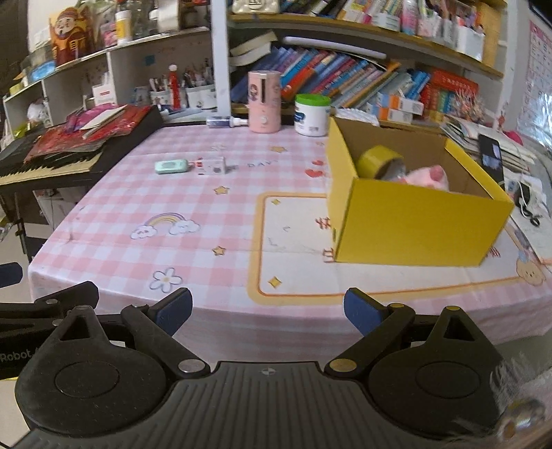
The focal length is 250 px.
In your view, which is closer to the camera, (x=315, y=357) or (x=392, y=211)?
(x=392, y=211)

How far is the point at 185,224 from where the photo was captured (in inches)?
14.11

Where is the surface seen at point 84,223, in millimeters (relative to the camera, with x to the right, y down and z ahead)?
(-308, -9, 359)

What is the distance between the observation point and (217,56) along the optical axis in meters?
0.574

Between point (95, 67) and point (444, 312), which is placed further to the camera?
point (95, 67)

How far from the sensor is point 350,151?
1.371 ft

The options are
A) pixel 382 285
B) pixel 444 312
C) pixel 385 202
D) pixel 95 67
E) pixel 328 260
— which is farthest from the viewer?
pixel 95 67

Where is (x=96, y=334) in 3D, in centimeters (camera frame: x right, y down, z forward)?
(-5.2, 3.2, 6.1)

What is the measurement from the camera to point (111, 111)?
0.650 m

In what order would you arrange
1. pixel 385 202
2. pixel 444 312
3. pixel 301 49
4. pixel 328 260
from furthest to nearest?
1. pixel 301 49
2. pixel 328 260
3. pixel 385 202
4. pixel 444 312

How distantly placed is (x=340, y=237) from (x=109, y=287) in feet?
0.926

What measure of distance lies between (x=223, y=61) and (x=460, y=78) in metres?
0.796

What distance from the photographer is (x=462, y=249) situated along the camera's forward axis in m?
0.268

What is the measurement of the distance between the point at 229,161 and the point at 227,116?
258 millimetres

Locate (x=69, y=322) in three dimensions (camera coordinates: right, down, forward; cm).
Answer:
(-6.7, 3.1, 6.5)

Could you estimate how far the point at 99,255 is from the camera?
1.012 ft

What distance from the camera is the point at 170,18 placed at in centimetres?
45.9

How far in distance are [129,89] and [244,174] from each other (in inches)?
27.18

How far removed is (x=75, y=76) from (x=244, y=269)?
4.082 feet

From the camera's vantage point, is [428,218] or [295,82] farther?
[295,82]

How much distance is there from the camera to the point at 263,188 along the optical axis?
43.0 centimetres

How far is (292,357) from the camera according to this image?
283 millimetres

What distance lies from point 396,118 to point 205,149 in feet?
1.870
